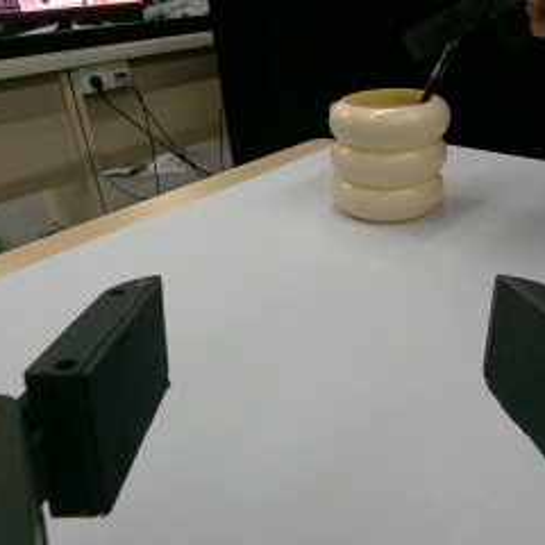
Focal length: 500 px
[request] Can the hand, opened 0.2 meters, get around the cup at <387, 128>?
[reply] yes
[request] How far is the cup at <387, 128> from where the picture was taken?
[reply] 392 millimeters
